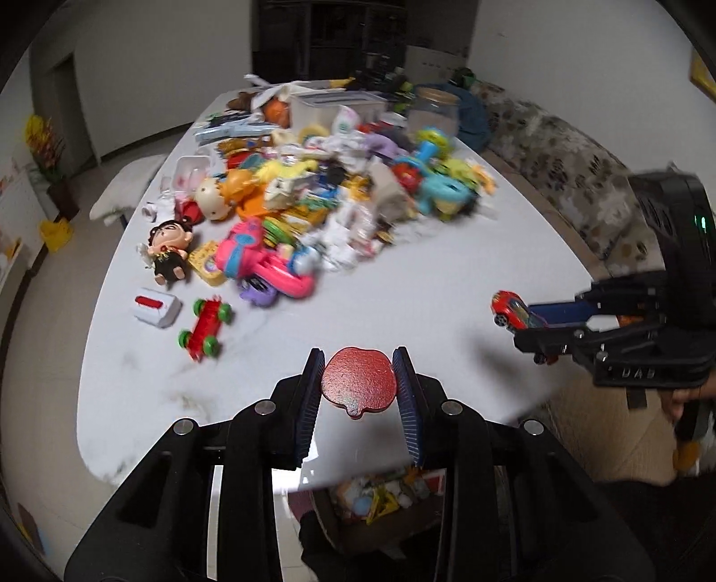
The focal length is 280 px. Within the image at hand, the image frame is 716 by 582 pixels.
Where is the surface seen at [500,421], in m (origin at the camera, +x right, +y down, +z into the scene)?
(0.136, 0.127, 0.222)

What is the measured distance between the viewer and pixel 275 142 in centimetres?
45.6

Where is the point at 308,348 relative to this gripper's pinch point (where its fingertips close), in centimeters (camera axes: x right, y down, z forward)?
(-5.0, 2.0, 13.0)

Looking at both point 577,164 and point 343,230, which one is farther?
point 577,164

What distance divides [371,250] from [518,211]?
13.11 inches

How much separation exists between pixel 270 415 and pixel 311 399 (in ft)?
0.063

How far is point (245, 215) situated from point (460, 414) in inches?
14.50

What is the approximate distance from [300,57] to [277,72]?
0.558 metres

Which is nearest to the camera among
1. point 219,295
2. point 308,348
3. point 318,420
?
point 318,420

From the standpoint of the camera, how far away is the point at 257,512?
41mm

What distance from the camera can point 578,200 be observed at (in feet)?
3.441

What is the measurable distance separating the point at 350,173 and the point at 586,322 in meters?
0.360

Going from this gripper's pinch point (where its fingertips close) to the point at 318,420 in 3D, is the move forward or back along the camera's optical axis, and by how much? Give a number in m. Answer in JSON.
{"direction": "forward", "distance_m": 0.089}

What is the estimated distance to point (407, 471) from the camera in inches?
27.30

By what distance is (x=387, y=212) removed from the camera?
347 mm

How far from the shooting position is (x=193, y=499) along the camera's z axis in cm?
4.4

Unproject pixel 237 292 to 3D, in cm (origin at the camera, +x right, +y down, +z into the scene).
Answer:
(-14.0, 0.1, 29.3)

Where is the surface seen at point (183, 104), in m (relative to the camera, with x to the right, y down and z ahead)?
(-2.159, -2.275, 2.262)

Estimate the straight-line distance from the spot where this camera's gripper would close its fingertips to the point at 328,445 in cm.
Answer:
12.4

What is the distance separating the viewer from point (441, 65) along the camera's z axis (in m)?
2.698

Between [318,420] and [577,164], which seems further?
[577,164]

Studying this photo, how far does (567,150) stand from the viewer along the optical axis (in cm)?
103.1

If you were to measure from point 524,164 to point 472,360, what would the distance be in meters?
1.678

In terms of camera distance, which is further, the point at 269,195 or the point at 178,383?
the point at 269,195

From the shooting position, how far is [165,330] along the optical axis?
0.253m

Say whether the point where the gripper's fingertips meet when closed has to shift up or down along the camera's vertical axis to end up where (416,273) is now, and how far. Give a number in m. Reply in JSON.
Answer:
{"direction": "up", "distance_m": 0.056}

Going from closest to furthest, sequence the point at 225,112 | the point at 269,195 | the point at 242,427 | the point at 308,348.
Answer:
1. the point at 242,427
2. the point at 308,348
3. the point at 269,195
4. the point at 225,112
